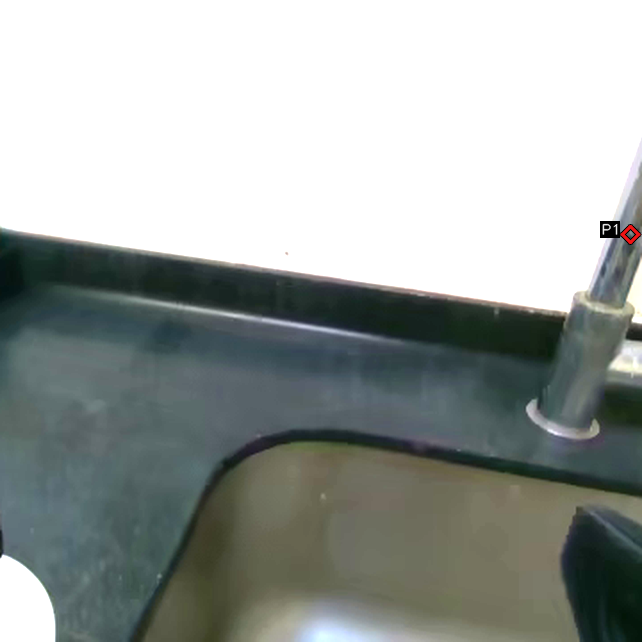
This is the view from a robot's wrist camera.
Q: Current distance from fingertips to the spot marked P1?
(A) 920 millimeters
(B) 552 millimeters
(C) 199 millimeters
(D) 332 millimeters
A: (D) 332 millimeters
